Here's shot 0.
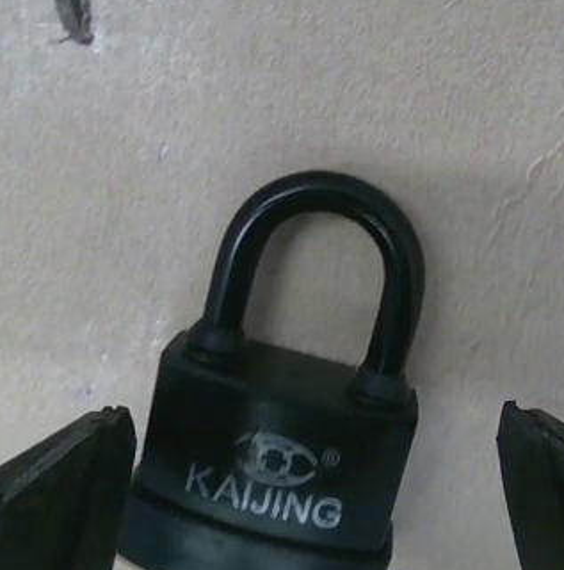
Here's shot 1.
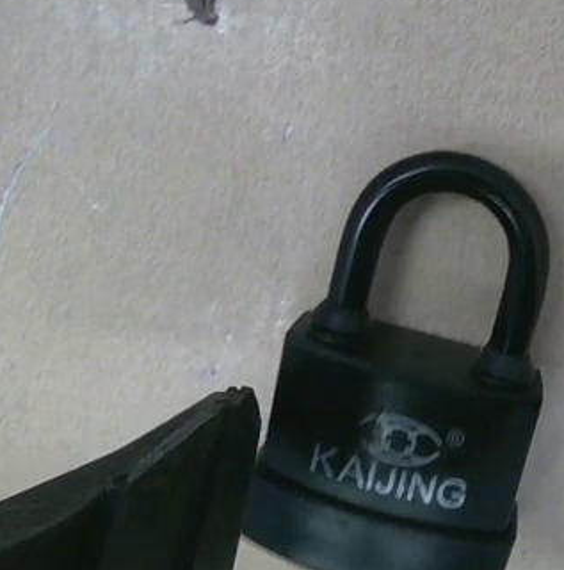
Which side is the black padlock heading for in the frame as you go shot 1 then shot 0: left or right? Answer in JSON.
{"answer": "left"}
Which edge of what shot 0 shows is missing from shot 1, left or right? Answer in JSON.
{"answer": "right"}
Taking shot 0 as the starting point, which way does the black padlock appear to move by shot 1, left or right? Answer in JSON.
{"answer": "right"}
